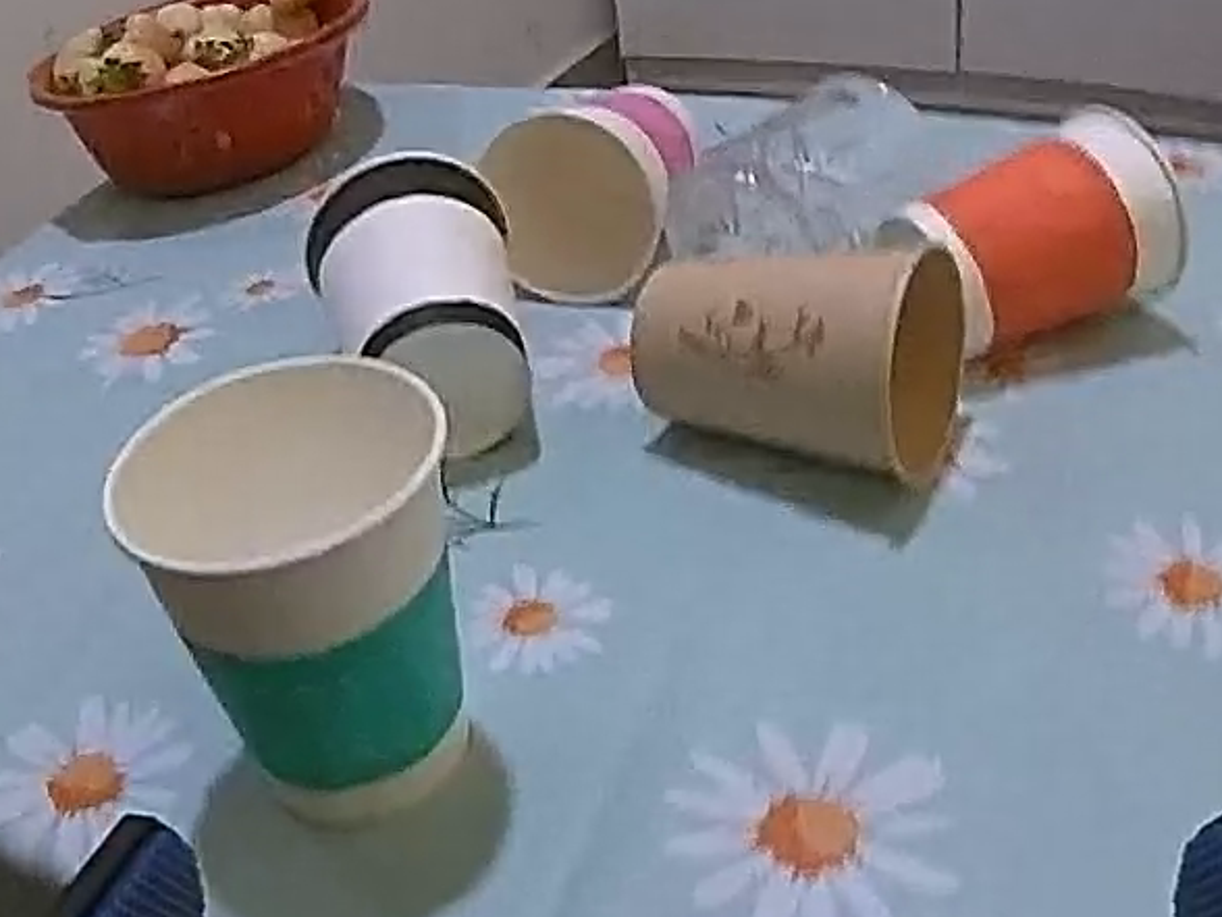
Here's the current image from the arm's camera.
> Which side of the teal-banded paper cup near (273, 500) needs a block so the orange cup near (1069, 227) can't slide sideways into it, left or right, from the camera's view?
right
> In which direction, left or right, would the orange cup near (1069, 227) travel across the frame if it were taken away from the middle?
right
> Which half of the picture would contain the teal-banded paper cup near (273, 500), right or left, after a flip that keeps the top and bottom edges where they are?
right
